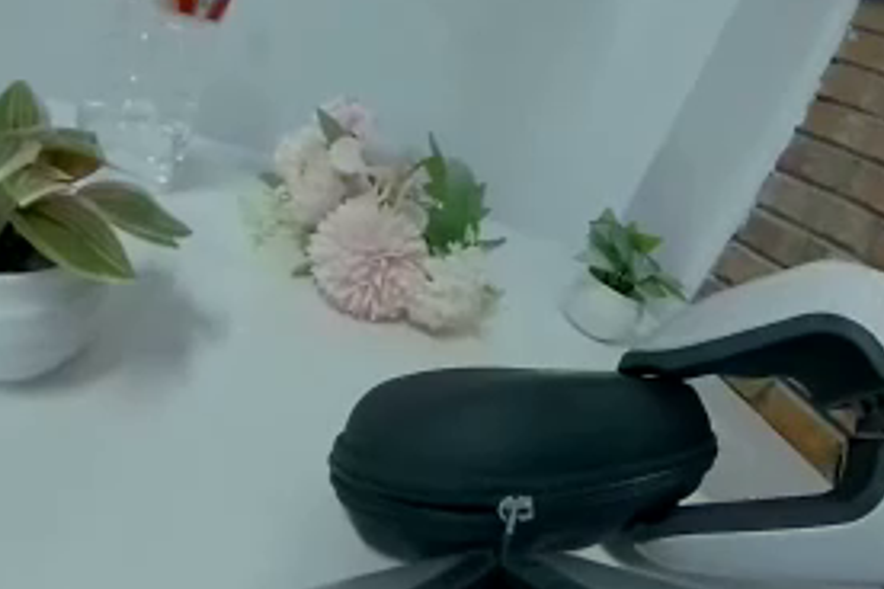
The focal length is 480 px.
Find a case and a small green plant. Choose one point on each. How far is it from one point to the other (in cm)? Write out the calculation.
Case: at (450, 459), depth ≈ 12.5 cm
Small green plant: at (619, 260), depth ≈ 34.2 cm
Gap in the image plane ≈ 13.6 cm
Depth gap = 34.2 - 12.5 = 21.7 cm
Total distance = sqrt(gap in the image plane^2 + depth gap^2) = sqrt(13.6^2 + 21.7^2) = 25.6 cm
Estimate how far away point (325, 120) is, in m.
0.248
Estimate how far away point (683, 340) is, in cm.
16.6
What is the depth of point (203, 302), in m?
0.195
